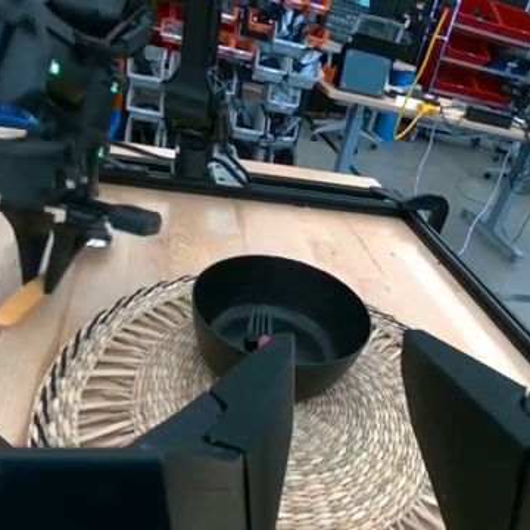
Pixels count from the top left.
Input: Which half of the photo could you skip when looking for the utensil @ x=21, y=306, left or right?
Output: right
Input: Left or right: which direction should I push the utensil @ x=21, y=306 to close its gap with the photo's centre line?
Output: right
